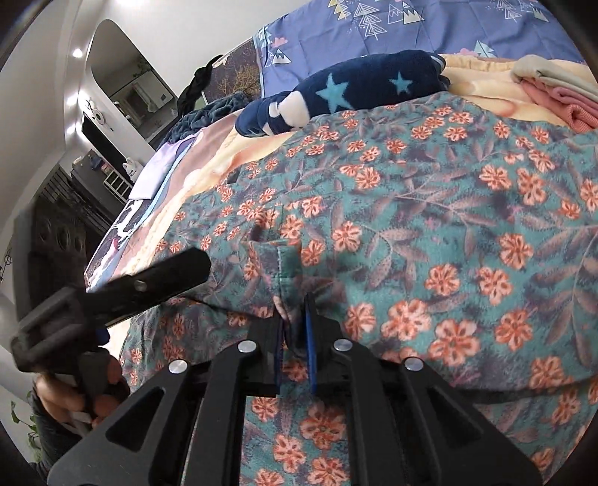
- Compare the point at x=255, y=155 with the point at x=298, y=361: which one is closer to the camera?
- the point at x=298, y=361
- Tell me: the point at x=129, y=156 or the point at x=332, y=348, which is nearer the camera?
- the point at x=332, y=348
- What's the distance between the point at x=391, y=246 and the point at x=298, y=361 in inches?
- 3.1 inches
- Would you say the point at x=391, y=246 lies more than 10 inches from where the camera is?
- no
- the point at x=185, y=225 or the point at x=233, y=238 nearer to camera
- the point at x=233, y=238
